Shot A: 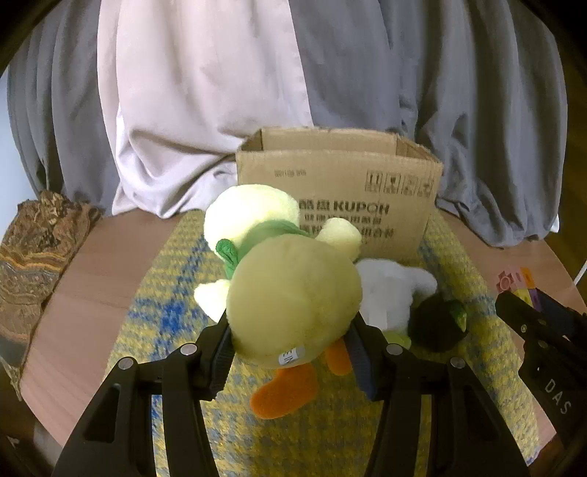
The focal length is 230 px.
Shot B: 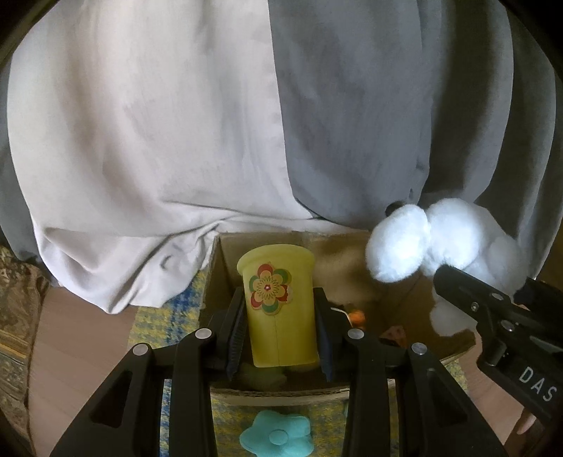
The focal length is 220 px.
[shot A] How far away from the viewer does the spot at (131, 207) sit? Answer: Approximately 47.2 cm
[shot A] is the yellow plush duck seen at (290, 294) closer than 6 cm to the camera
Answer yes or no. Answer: No
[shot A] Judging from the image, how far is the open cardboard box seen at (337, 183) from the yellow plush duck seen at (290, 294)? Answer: Approximately 17.3 cm
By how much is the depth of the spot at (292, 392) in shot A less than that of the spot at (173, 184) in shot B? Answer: 15.9 cm
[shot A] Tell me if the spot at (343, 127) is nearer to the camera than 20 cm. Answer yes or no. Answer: No
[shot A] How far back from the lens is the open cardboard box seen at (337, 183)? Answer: Approximately 22.7 cm
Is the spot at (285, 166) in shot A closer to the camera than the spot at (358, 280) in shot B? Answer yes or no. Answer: Yes
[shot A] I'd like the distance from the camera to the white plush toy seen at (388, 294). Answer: Approximately 19.1 cm
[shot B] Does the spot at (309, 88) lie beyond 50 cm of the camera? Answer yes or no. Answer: No
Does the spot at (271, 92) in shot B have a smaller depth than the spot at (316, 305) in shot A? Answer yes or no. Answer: No
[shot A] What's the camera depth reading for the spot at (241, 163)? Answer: Approximately 22.1 cm
